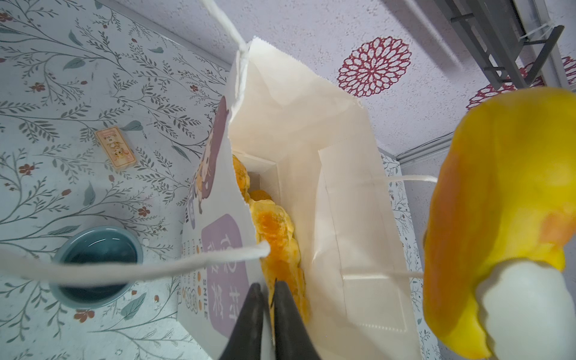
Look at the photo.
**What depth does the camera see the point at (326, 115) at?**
7.5 inches

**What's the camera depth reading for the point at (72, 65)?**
12.2 inches

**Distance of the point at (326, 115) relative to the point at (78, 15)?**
17.7 inches

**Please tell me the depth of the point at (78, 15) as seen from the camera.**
13.2 inches

